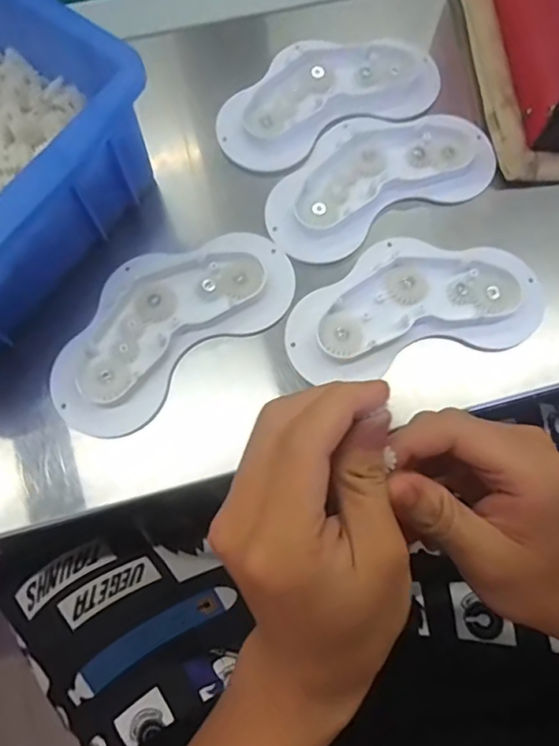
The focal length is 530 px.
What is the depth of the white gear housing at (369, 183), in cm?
33.1
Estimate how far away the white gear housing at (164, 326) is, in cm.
30.1
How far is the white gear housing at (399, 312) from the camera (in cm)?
30.7
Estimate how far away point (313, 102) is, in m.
0.339
